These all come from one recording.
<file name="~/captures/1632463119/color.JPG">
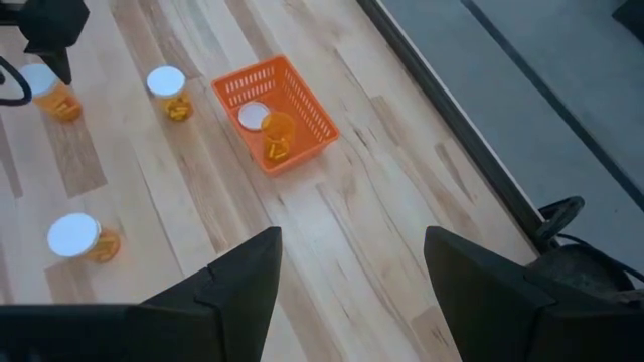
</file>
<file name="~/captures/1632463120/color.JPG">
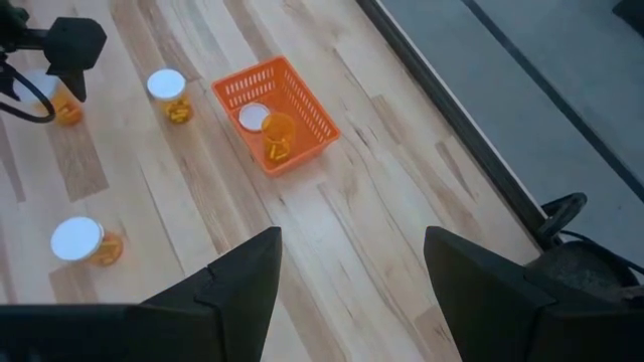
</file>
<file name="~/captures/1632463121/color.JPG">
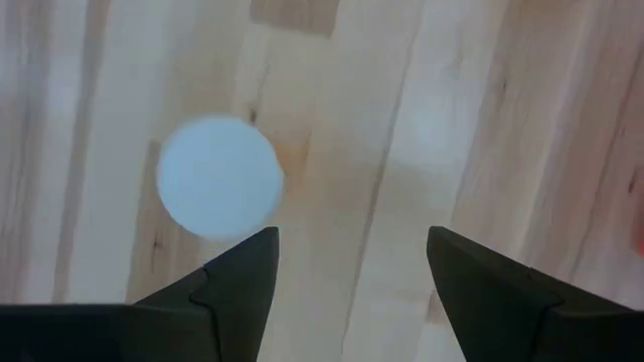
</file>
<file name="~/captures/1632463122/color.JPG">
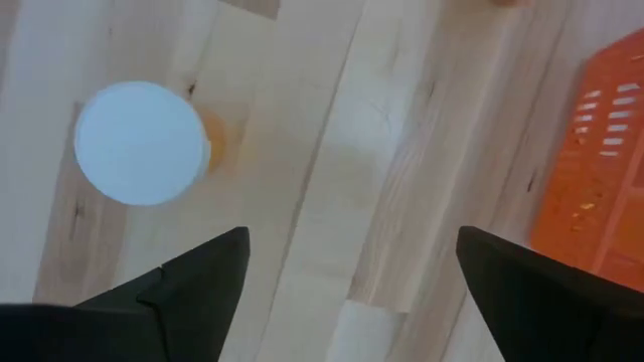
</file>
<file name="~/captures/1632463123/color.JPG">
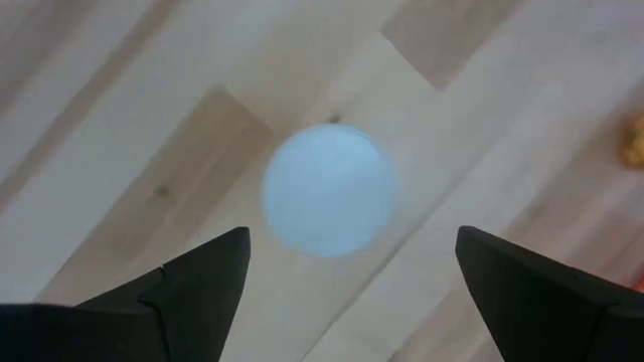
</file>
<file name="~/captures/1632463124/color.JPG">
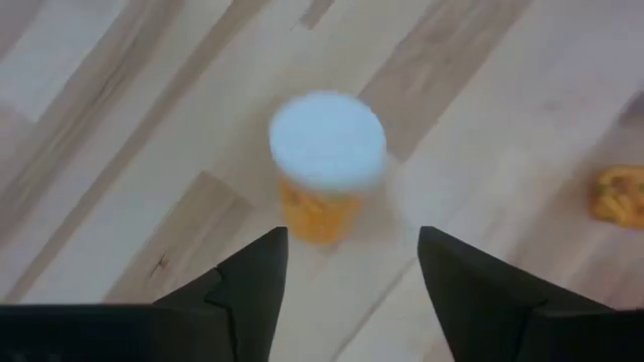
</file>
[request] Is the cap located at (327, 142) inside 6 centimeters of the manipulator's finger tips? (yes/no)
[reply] yes
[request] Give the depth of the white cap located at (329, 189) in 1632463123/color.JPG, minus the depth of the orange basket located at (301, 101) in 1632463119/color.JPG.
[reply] -36.4 centimeters
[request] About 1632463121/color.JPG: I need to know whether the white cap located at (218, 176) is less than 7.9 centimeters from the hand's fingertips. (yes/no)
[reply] yes
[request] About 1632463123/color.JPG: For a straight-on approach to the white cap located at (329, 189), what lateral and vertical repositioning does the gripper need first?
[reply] left: 0.9 centimeters, up: 1.6 centimeters
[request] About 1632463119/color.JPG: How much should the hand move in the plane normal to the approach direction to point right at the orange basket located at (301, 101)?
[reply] left: 4.3 centimeters, up: 0.1 centimeters
